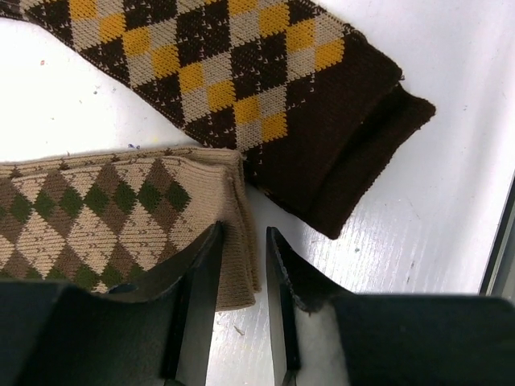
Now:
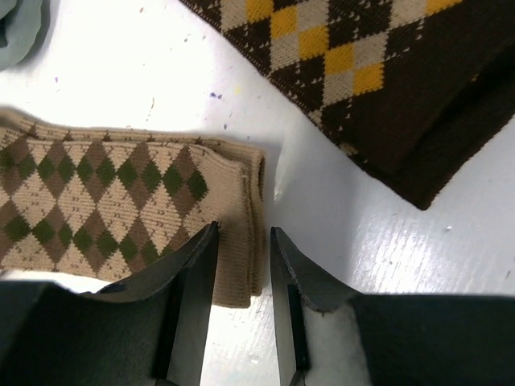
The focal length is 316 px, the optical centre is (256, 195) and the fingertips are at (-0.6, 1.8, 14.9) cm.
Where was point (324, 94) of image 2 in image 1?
[237, 142]
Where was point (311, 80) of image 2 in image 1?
[223, 131]
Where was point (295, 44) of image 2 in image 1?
[205, 98]
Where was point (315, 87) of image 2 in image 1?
[228, 136]
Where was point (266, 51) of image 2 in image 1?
[178, 105]
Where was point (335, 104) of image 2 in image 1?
[248, 151]
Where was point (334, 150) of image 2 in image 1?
[253, 190]
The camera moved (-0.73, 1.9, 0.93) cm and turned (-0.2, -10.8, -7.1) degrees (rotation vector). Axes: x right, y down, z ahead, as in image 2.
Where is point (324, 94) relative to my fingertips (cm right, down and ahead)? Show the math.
Match in image 1: (237, 142)
Lens distortion: small
Corrected for the turn = (237, 142) rotated by (0.2, 10.8, 7.1) degrees = (304, 142)
Shift in y = 142 - 94 = 48 px
Pixels from centre = 142 - 195 = -53 px
Depth = (focal length * move down - pixels from centre * move ahead) / shift = (316 * 1.9 - (-53) * 0.93) / 48 = (600.4 - (-49.29)) / 48 = 649.69 / 48 = 13.5 cm
Right of the camera = (x - centre x) * depth / focal length = (324 - 256) * 13.5 / 316 = 2.9 cm
Down from the camera = (y - centre y) * depth / focal length = (94 - 195) * 13.5 / 316 = -4.3 cm
Offset = (right, down, depth) - fingertips = (2.9, -4.3, 13.5) - (-0.6, 1.8, 14.9) = (3.5, -6.1, -1.4) cm
Between the fingers? no
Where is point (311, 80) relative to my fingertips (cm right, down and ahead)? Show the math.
Match in image 1: (223, 131)
Lens distortion: small
Corrected for the turn = (223, 131) rotated by (0.2, 10.8, 7.1) degrees = (291, 130)
Shift in y = 130 - 80 = 50 px
Pixels from centre = 130 - 195 = -65 px
Depth = (focal length * move down - pixels from centre * move ahead) / shift = (316 * 1.9 - (-65) * 0.93) / 50 = (600.4 - (-60.45)) / 50 = 660.85 / 50 = 13.2 cm
Right of the camera = (x - centre x) * depth / focal length = (311 - 256) * 13.2 / 316 = 2.3 cm
Down from the camera = (y - centre y) * depth / focal length = (80 - 195) * 13.2 / 316 = -4.8 cm
Offset = (right, down, depth) - fingertips = (2.3, -4.8, 13.2) - (-0.6, 1.8, 14.9) = (2.9, -6.6, -1.7) cm
Between the fingers? no
